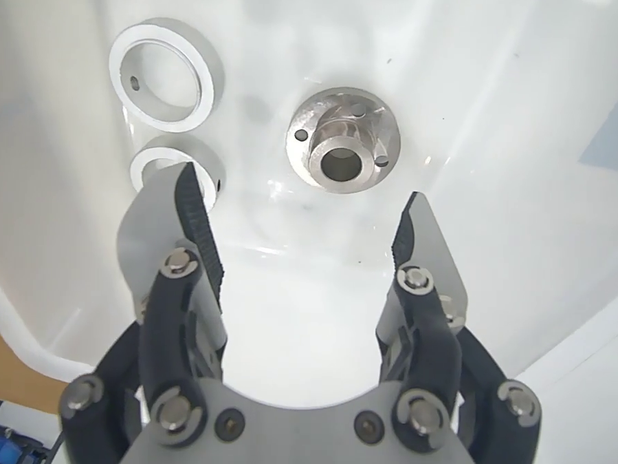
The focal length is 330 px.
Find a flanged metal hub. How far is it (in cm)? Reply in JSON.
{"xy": [342, 137], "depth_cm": 14.2}
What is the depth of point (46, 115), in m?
0.180
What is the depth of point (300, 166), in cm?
16.5
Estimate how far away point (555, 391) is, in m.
1.735
